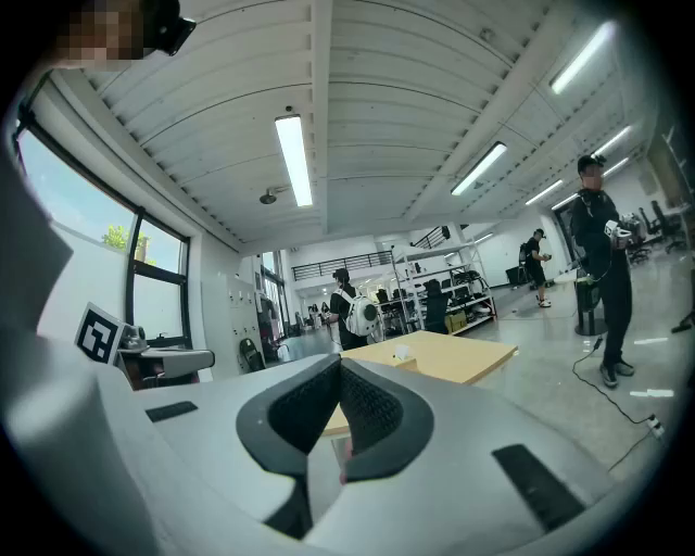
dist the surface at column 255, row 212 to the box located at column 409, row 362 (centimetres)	275
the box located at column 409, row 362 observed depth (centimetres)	70
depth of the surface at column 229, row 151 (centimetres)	121
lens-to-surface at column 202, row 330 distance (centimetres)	168
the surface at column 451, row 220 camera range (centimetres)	365
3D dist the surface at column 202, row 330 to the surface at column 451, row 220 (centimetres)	539
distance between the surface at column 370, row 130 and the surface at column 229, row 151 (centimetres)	148
